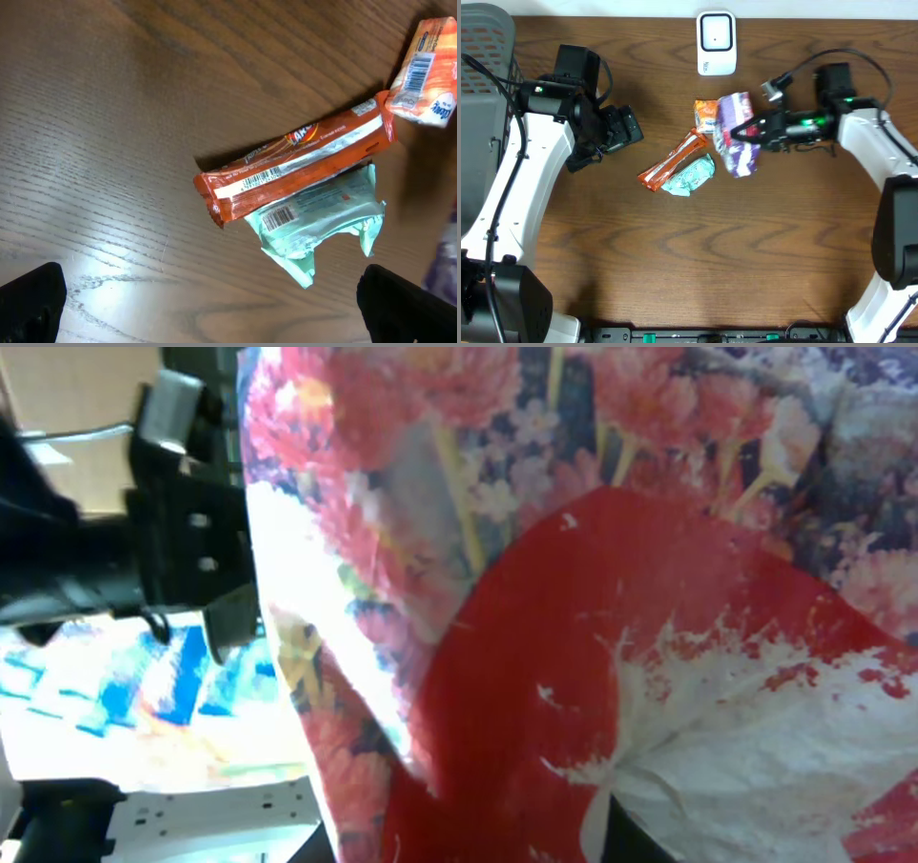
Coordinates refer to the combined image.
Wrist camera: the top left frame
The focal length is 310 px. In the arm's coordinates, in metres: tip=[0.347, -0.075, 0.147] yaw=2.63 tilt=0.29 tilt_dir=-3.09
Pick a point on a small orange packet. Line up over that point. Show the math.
Small orange packet: pixel (433, 70)
Going straight down, the gripper lands at: (159, 157)
Gap right in the image ~ 0.203 m
Gap up in the image ~ 0.066 m
Image right, in the arm's axes = (cos(yaw), sin(yaw)) = (cos(2.63), sin(2.63)) = (-0.872, 0.490)
Image up, in the arm's axes = (-sin(yaw), cos(yaw)) = (-0.490, -0.872)
Move = gap right * image right + gap up * image up = 0.203 * (-0.872, 0.490) + 0.066 * (-0.490, -0.872) = (-0.209, 0.042) m
Target = tip + move = (0.347, -0.075) + (-0.209, 0.042) = (0.138, -0.033) m
Distance to move = sqrt((-0.209)**2 + 0.042**2) = 0.213 m
Lined up before the move (within 0.02 m)? 0.213 >= 0.02, so no
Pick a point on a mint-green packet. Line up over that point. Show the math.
Mint-green packet: pixel (316, 214)
Going straight down, the gripper lands at: (159, 157)
Gap right in the image ~ 0.118 m
Gap up in the image ~ -0.043 m
Image right, in the arm's axes = (cos(yaw), sin(yaw)) = (cos(2.63), sin(2.63)) = (-0.872, 0.490)
Image up, in the arm's axes = (-sin(yaw), cos(yaw)) = (-0.490, -0.872)
Move = gap right * image right + gap up * image up = 0.118 * (-0.872, 0.490) + (-0.043) * (-0.490, -0.872) = (-0.082, 0.095) m
Target = tip + move = (0.347, -0.075) + (-0.082, 0.095) = (0.265, 0.020) m
Distance to move = sqrt((-0.082)**2 + 0.095**2) = 0.125 m
Lined up before the move (within 0.02 m)? 0.125 >= 0.02, so no
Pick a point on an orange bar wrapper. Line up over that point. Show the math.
Orange bar wrapper: pixel (298, 163)
Going straight down, the gripper lands at: (159, 157)
Gap right in the image ~ 0.105 m
Gap up in the image ~ -0.004 m
Image right, in the arm's axes = (cos(yaw), sin(yaw)) = (cos(2.63), sin(2.63)) = (-0.872, 0.490)
Image up, in the arm's axes = (-sin(yaw), cos(yaw)) = (-0.490, -0.872)
Move = gap right * image right + gap up * image up = 0.105 * (-0.872, 0.490) + (-0.004) * (-0.490, -0.872) = (-0.090, 0.055) m
Target = tip + move = (0.347, -0.075) + (-0.090, 0.055) = (0.257, -0.020) m
Distance to move = sqrt((-0.090)**2 + 0.055**2) = 0.105 m
Lined up before the move (within 0.02 m)? 0.105 >= 0.02, so no
